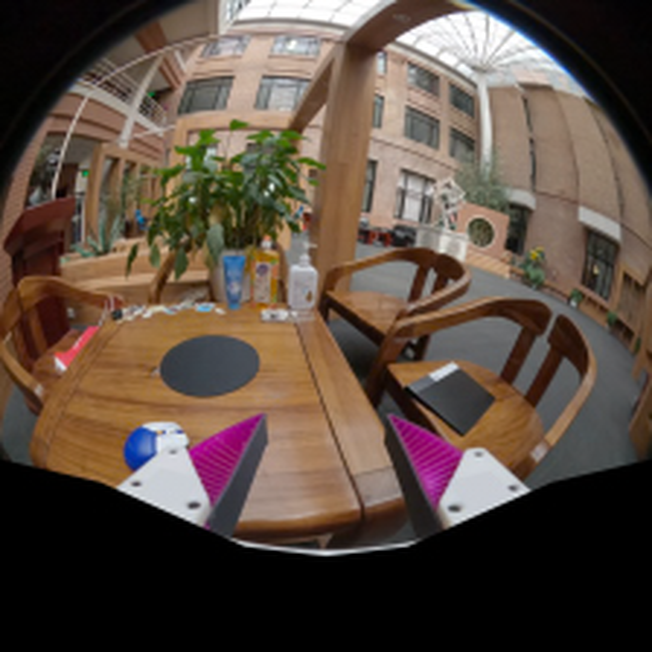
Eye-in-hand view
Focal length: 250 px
Operator: Pixel (187, 222) or pixel (478, 181): which one is farther away from the camera?
Robot: pixel (478, 181)
Operator: Measure how far pixel (507, 368) and pixel (478, 181) are from each other. [cm]
Robot: 777.6
Operator: distance from camera to pixel (461, 333), in cm?
Robot: 219.9
Operator: distance from pixel (467, 272) to pixel (187, 222), in cm?
Robot: 136.6
